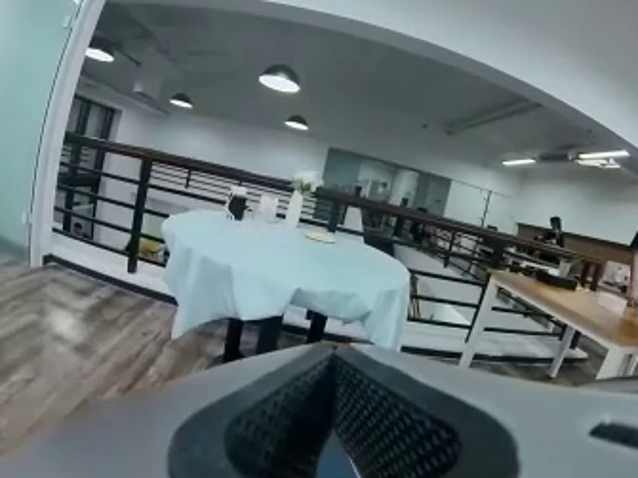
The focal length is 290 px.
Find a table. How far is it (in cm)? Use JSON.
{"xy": [277, 265], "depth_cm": 81.7}
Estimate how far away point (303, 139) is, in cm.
607.9
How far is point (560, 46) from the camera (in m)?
1.88
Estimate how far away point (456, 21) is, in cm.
178.2
